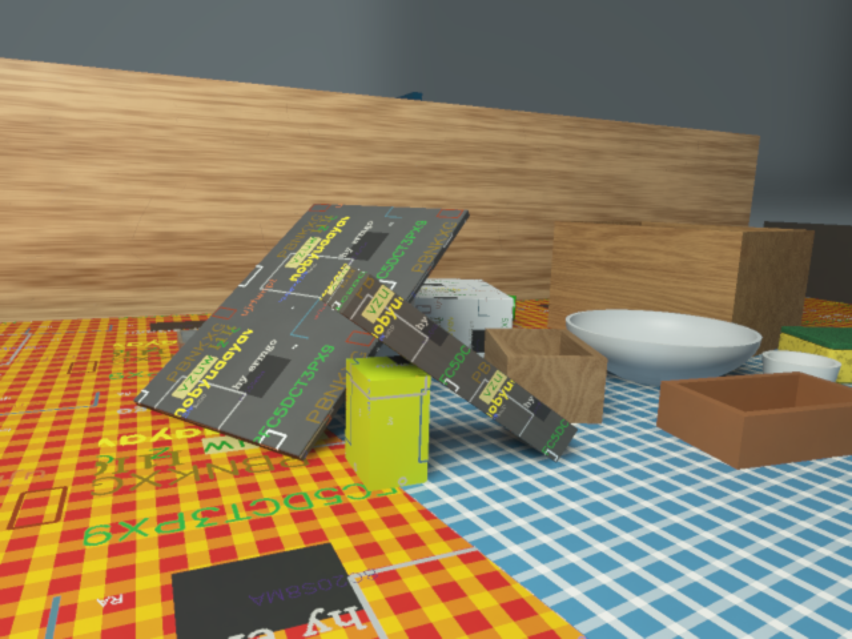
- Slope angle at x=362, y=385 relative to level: 89 deg
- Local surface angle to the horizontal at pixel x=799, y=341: 88 deg
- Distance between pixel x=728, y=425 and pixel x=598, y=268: 33.5cm
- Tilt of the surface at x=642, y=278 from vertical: 0 deg
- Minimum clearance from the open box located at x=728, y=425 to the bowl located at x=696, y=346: 3.1cm
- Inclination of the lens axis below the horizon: 11 deg
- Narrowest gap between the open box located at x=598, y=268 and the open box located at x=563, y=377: 17.2cm
